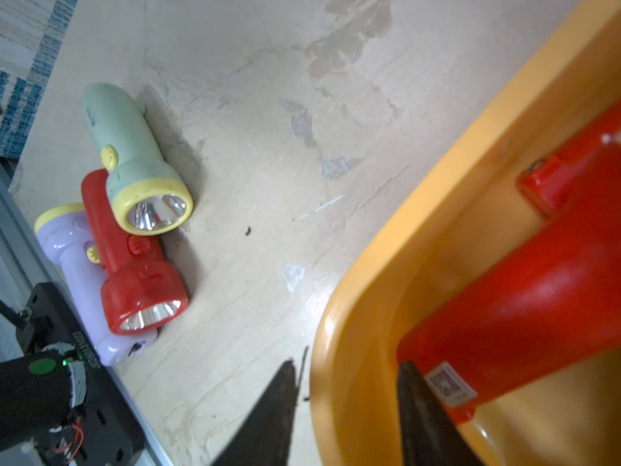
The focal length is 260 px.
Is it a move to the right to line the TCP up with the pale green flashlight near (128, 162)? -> no
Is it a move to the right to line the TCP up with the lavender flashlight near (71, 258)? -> no
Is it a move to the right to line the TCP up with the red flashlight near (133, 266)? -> no
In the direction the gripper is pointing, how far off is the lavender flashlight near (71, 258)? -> 4.2 inches
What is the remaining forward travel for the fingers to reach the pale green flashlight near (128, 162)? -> 4.4 inches
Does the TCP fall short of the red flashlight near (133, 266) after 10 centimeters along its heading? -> no
